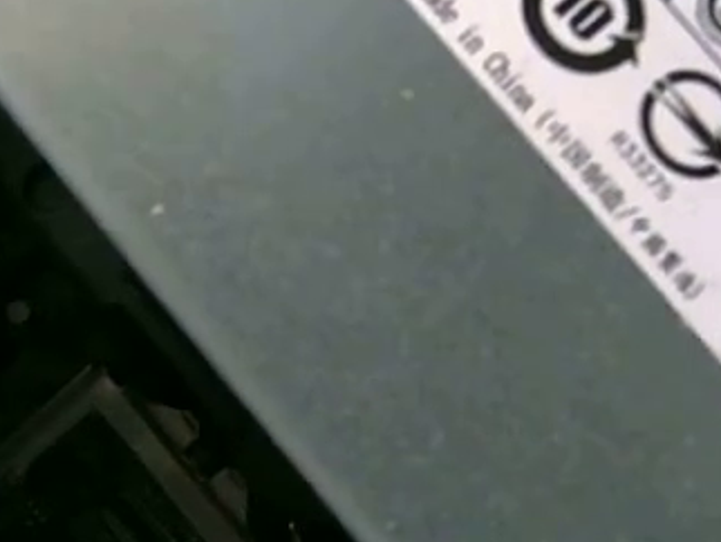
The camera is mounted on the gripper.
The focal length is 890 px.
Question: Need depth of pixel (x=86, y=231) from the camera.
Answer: 7.2 inches.

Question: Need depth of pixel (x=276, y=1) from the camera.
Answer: 1.7 inches.

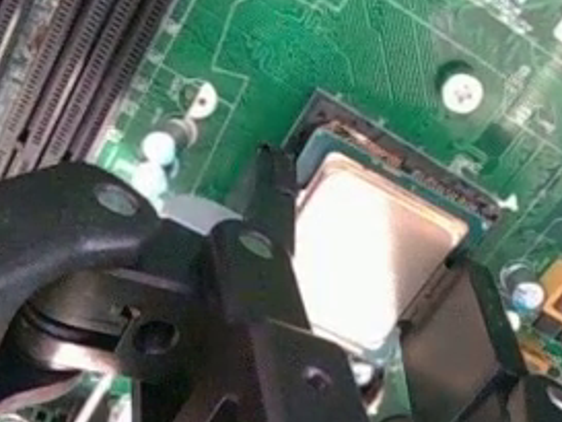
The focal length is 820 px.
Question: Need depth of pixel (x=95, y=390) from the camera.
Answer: 6.6 inches.

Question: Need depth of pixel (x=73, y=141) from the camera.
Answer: 6.0 inches.

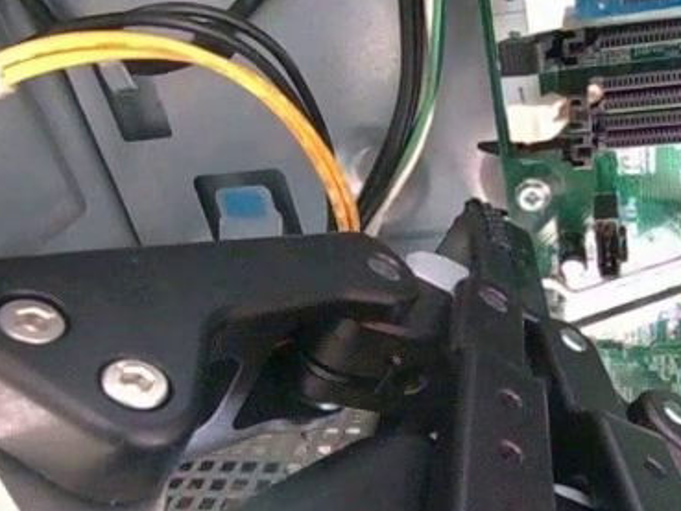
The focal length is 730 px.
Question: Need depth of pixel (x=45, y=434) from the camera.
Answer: 2.8 inches.

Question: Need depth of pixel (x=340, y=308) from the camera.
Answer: 4.2 inches.

